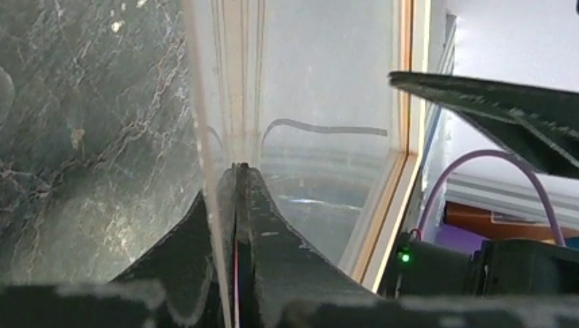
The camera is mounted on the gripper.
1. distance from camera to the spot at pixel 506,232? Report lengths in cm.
about 86.4 centimeters
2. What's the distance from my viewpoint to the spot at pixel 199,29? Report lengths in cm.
about 15.7 centimeters
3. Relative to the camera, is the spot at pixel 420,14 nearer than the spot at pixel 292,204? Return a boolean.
false
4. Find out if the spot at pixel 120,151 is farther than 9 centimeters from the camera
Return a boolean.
true
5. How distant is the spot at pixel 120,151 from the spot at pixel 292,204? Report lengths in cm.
about 13.3 centimeters
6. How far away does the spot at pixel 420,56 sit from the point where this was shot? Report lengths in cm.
about 38.4 centimeters
